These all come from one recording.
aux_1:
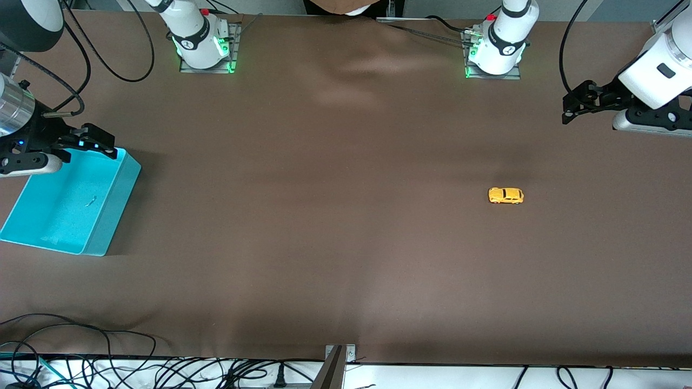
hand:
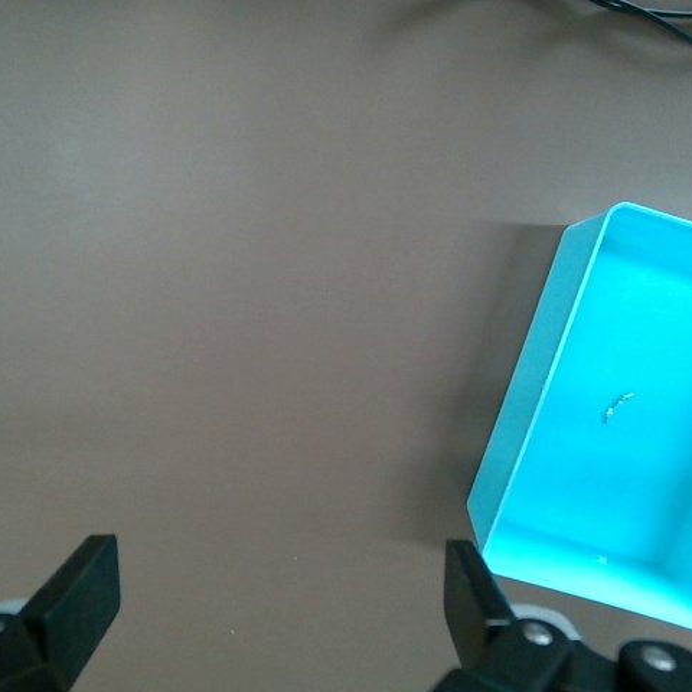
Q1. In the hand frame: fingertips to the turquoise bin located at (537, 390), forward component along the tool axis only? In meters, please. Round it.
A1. 0.31 m ahead.

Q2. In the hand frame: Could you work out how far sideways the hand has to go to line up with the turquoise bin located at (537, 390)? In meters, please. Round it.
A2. 0.20 m right to line up with the turquoise bin located at (537, 390).

